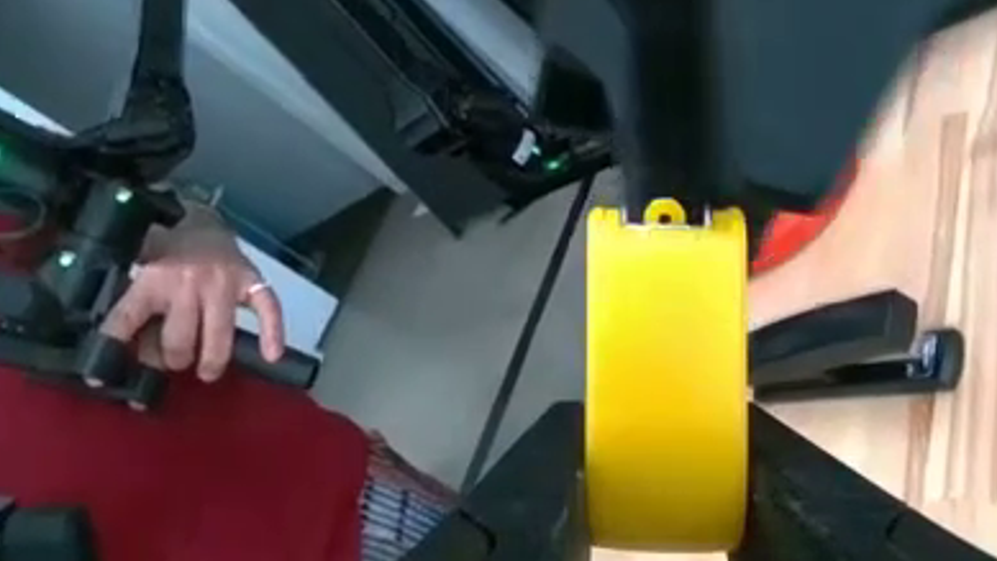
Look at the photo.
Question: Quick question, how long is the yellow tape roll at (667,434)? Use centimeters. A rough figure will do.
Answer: ~4 cm

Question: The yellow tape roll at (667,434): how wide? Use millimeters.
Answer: ~17 mm

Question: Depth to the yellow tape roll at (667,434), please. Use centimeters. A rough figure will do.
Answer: ~9 cm

